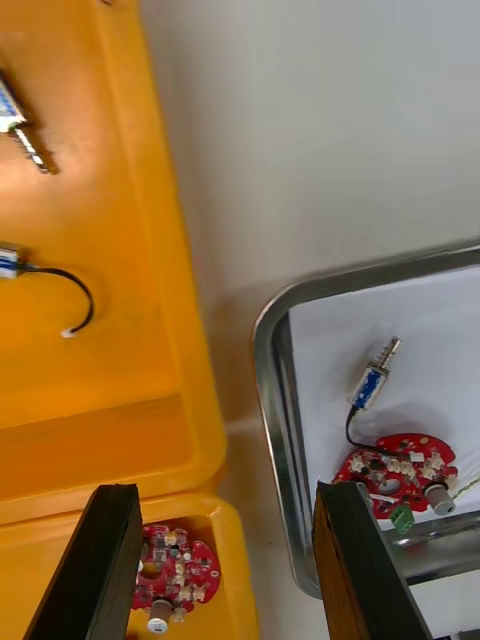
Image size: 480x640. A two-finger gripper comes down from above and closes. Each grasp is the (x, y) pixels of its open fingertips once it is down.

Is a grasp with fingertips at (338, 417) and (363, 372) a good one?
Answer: No

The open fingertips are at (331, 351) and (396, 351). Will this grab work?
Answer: No

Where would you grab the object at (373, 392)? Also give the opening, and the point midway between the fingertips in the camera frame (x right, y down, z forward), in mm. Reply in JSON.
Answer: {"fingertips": [[350, 355], [392, 382]], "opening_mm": 39, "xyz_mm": [96, 40, 267]}

